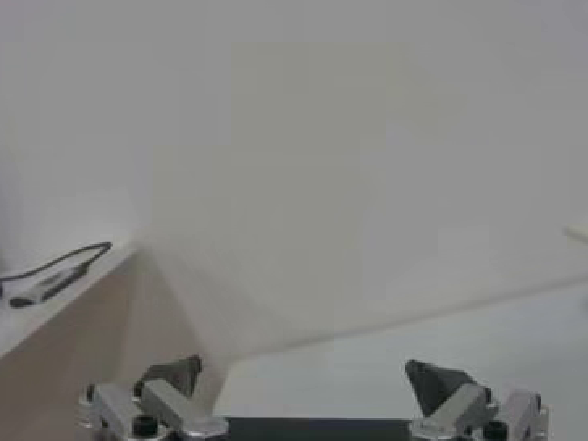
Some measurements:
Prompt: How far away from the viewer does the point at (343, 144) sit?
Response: 67.6cm

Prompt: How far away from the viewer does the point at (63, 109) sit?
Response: 70.7cm

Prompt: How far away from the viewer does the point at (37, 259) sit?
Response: 75.1cm

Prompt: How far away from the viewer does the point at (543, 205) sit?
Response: 66.2cm

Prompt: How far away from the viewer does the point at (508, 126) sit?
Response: 64.9cm

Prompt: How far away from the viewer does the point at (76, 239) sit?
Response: 74.0cm

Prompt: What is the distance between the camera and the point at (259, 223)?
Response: 70.7cm

